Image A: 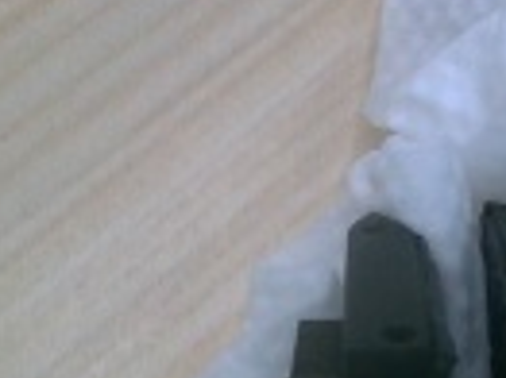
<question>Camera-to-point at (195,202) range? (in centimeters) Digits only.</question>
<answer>12.1</answer>
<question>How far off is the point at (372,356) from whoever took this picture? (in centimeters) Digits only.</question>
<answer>6.9</answer>
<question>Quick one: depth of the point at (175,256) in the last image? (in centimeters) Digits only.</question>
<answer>11.8</answer>
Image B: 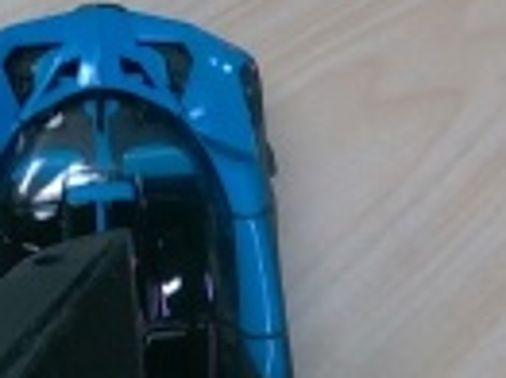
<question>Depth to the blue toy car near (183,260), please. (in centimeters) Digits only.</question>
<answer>15.5</answer>
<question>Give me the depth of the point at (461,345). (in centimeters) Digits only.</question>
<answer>17.9</answer>
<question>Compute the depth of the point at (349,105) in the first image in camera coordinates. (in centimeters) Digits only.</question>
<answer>12.8</answer>
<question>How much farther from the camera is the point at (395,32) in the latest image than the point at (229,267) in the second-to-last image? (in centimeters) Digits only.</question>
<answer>10.6</answer>
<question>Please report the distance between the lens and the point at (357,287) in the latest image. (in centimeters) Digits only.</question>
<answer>18.4</answer>
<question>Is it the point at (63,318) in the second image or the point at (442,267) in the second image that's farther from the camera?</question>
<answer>point at (442,267) in the second image</answer>
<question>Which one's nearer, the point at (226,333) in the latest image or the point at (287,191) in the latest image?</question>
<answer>point at (226,333) in the latest image</answer>
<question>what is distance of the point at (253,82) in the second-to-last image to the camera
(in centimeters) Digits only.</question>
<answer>12.9</answer>
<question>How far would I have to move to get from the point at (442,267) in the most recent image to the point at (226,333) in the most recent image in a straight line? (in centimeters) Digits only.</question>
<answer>6.3</answer>
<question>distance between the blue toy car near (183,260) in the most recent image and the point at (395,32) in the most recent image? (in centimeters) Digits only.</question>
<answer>10.2</answer>
